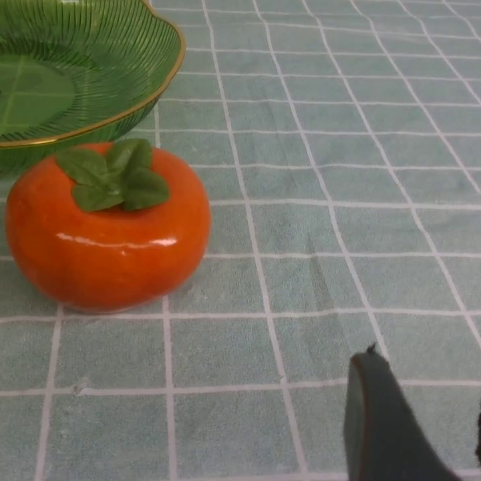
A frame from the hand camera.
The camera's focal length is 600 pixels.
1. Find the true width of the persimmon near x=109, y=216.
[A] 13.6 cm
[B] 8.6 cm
[B]
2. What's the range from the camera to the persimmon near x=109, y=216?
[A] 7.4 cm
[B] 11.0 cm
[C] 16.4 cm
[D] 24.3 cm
[D]
